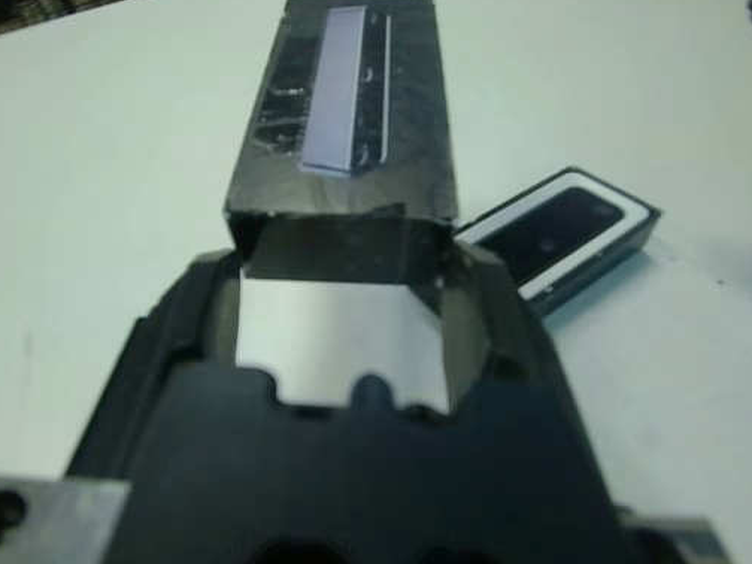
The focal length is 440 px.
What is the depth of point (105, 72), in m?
0.429
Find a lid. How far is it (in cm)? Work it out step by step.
Location: (348, 96)
Edges: (256, 102), (444, 110)
Span in the image = sqrt((444 - 256)**2 + (110 - 102)**2) = 188 px
Actual span ~ 5.3 cm
Depth = focal length * actual span / span in the image = 440 * 5.3 / 188 = 12.4 cm
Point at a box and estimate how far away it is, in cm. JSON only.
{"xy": [564, 278], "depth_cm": 19.4}
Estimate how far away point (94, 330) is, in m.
0.228
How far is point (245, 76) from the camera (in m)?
0.395
